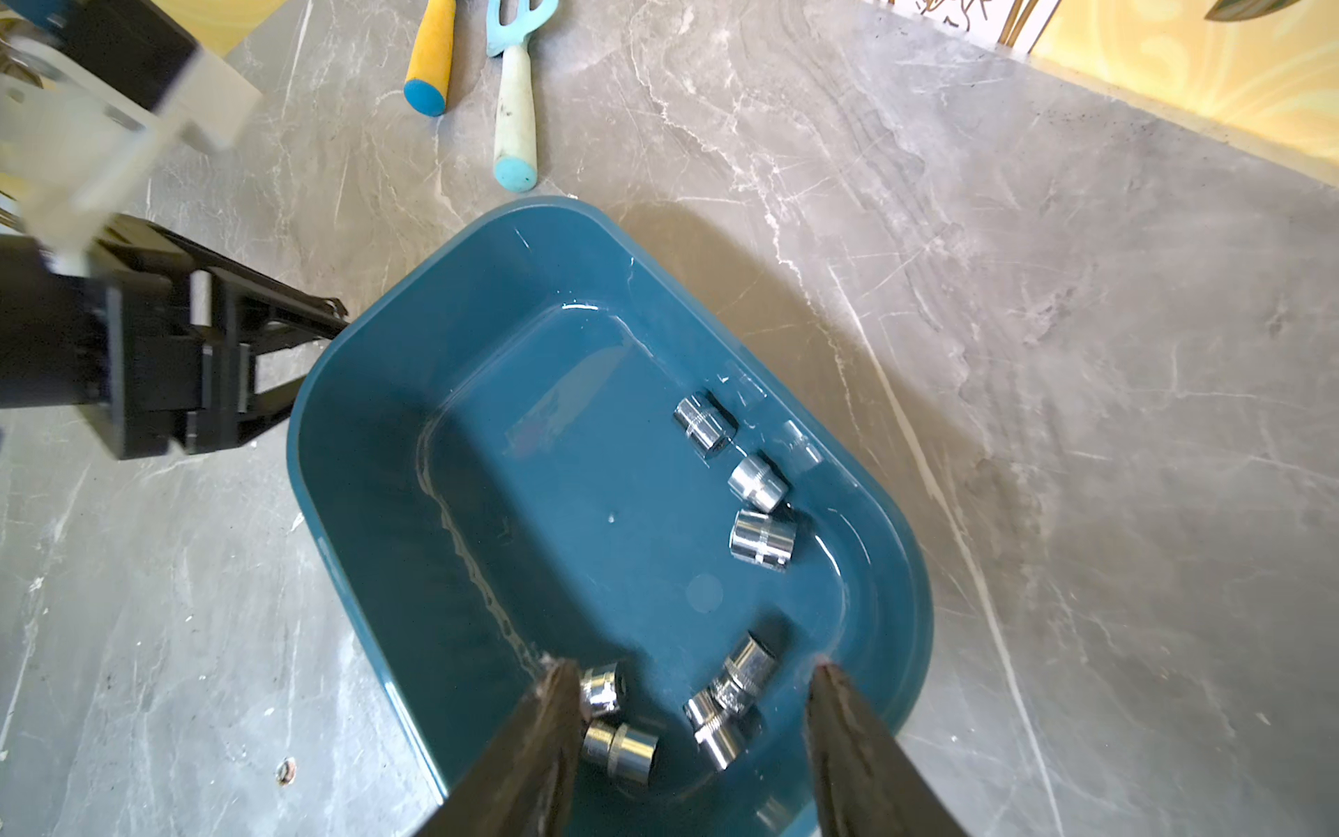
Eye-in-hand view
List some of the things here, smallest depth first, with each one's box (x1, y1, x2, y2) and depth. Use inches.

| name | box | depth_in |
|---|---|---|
| silver metal socket | [695, 714, 745, 771] | 7.3 |
| silver metal socket | [582, 720, 658, 786] | 7.5 |
| silver metal socket | [709, 633, 779, 717] | 7.5 |
| silver metal socket | [580, 662, 625, 718] | 7.8 |
| silver metal socket | [729, 510, 798, 571] | 7.9 |
| silver metal socket | [728, 454, 789, 514] | 8.2 |
| silver metal socket | [674, 392, 734, 456] | 8.6 |
| blue plastic bin | [288, 197, 932, 837] | 9.8 |
| blue garden fork | [487, 0, 559, 193] | 11.4 |

